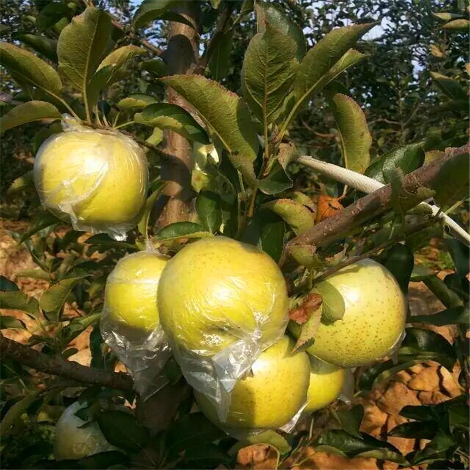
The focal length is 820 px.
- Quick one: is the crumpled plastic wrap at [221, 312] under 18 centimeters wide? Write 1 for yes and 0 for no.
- 1
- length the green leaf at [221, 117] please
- 8.0 centimeters.
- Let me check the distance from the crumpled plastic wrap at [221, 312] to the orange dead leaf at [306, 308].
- 5.7 centimeters.
